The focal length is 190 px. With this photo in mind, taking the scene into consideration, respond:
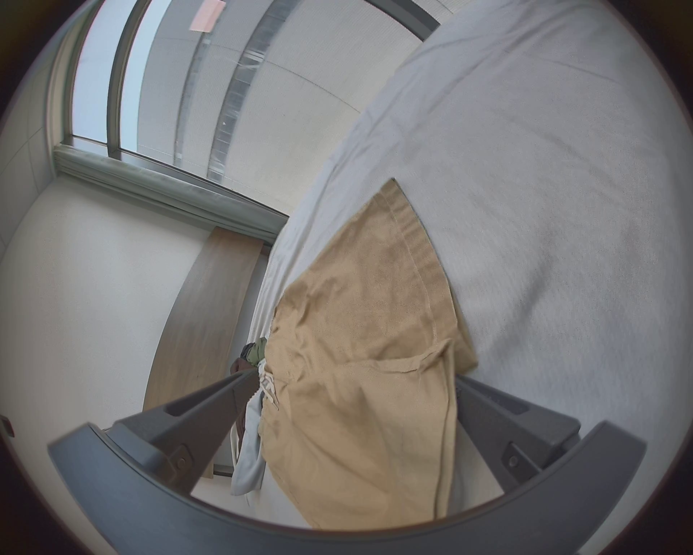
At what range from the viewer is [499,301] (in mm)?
90

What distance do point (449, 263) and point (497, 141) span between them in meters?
0.12

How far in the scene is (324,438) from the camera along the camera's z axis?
0.449 feet

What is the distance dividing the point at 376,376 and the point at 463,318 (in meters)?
0.07

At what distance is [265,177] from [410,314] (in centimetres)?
130.6

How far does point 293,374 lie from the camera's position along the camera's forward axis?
261 millimetres

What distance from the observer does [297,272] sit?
0.49 meters

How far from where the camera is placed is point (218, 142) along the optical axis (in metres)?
0.86

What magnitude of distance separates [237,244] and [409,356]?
1.40 meters

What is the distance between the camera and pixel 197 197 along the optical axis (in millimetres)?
943

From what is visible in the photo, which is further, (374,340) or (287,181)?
(287,181)

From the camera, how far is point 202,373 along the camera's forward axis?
0.74 metres

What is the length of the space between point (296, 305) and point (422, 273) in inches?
12.29

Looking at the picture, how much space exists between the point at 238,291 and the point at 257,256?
0.32m

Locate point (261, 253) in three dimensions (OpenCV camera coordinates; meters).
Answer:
(-0.641, -0.189, 1.342)

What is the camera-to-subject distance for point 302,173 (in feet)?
3.58

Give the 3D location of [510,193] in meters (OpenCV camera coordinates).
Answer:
(0.116, -0.060, 0.098)

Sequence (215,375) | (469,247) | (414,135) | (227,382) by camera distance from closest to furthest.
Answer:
(227,382)
(469,247)
(414,135)
(215,375)

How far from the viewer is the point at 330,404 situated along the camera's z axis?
14.0cm

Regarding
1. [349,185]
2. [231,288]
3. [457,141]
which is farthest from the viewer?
[231,288]

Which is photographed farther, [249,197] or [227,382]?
[249,197]

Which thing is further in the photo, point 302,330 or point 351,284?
point 302,330

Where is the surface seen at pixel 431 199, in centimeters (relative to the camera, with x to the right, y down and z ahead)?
(8.4, -7.7, 16.5)
